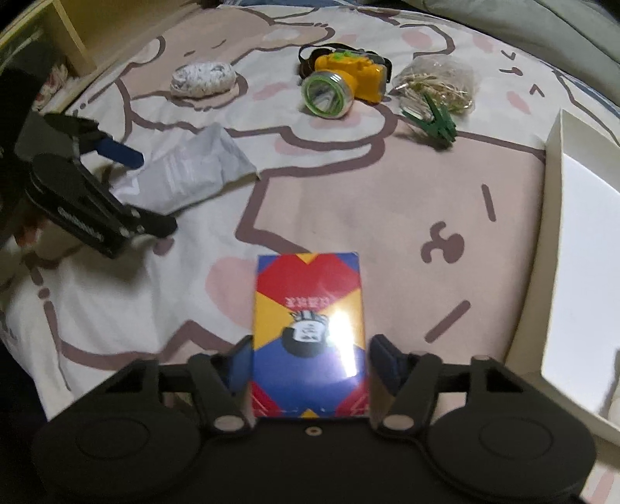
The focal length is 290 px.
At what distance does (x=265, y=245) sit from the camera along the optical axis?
0.190m

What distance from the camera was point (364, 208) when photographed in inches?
7.76

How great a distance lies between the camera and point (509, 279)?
165 mm

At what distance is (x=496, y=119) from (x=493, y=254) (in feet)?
0.576

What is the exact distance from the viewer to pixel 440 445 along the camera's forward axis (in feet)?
0.151

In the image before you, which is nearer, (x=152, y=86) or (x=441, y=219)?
(x=441, y=219)

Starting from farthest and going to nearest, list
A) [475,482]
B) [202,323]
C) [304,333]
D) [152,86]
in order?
1. [152,86]
2. [202,323]
3. [304,333]
4. [475,482]

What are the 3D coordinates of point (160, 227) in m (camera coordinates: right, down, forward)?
(-0.115, -0.031, 0.190)

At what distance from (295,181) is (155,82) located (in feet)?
1.096

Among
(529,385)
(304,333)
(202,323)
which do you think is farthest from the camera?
(202,323)

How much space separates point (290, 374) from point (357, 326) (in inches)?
1.53

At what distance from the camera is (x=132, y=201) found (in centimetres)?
21.0

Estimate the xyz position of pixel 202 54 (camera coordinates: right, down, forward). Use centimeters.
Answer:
(-18.7, -35.1, 34.8)

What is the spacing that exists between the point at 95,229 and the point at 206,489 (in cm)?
15.5

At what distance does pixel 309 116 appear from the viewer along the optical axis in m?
0.253

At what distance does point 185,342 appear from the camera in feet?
0.537

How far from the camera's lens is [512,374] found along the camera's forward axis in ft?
0.227

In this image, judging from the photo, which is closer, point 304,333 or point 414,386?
point 414,386

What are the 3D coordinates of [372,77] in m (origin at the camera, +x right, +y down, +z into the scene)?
(0.054, -0.185, 0.230)

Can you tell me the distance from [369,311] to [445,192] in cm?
11.0

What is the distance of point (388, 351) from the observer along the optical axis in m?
0.112

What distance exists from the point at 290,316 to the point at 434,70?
0.291m
